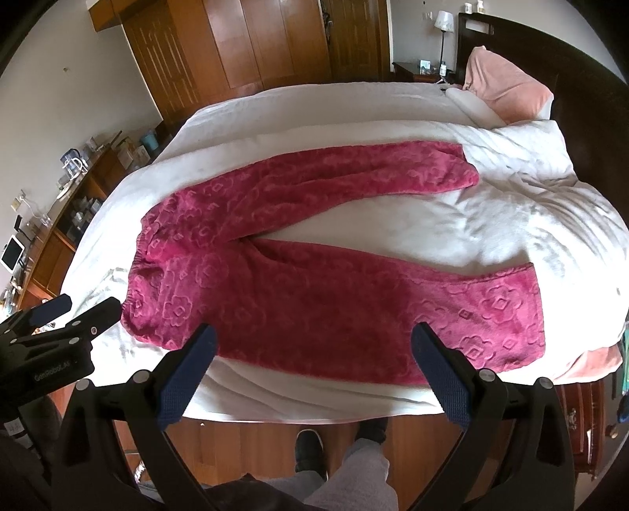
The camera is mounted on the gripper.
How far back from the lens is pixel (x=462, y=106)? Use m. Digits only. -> 0.97
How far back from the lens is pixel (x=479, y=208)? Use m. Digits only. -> 0.43
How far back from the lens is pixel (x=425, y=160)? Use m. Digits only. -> 0.52
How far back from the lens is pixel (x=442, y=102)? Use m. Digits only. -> 1.04
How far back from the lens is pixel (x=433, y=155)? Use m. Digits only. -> 0.52
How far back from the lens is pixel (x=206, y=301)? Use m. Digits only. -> 0.43
